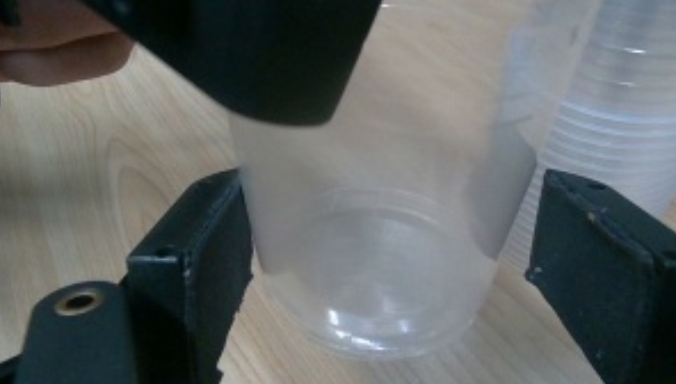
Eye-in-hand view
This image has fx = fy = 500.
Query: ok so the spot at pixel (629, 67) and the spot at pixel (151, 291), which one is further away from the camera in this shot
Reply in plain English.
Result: The spot at pixel (629, 67) is deeper.
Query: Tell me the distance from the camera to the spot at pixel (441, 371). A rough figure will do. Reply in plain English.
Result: About 0.19 meters from the camera.
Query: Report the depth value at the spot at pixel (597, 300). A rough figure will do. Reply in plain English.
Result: 0.08 meters from the camera.
